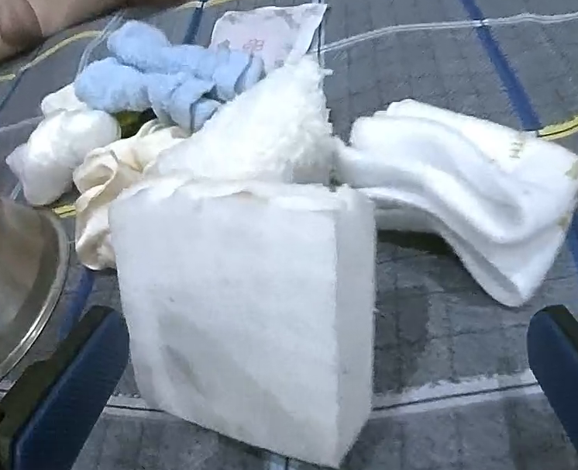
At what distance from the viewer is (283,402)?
116 millimetres

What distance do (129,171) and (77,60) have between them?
251 millimetres

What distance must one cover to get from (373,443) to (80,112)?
0.735 ft

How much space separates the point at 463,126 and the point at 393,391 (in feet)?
0.31

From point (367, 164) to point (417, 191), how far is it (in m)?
0.02

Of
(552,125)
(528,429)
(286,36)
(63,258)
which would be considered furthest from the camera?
(286,36)

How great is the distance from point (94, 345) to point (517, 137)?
0.14m

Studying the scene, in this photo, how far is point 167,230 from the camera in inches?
4.71

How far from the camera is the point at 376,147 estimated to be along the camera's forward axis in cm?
15.3

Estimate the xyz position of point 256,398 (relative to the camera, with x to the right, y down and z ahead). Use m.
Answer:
(-0.009, 0.043, 0.120)

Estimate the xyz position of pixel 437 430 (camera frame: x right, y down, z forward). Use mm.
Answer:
(41, 57, 125)

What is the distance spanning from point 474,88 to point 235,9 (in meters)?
0.22

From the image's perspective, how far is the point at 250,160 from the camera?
0.15 metres

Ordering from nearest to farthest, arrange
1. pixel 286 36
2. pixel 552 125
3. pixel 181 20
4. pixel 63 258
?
pixel 552 125, pixel 63 258, pixel 286 36, pixel 181 20

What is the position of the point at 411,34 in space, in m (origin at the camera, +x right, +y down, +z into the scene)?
(0.073, -0.120, 0.262)

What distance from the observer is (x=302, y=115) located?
146 millimetres

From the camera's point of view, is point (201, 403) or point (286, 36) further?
point (286, 36)

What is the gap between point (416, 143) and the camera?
0.14 m

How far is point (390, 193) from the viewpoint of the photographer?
0.15 m

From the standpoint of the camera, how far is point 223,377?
0.404 ft

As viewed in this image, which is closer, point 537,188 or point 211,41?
point 537,188

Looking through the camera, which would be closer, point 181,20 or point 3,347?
point 3,347

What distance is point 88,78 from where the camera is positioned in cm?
25.1
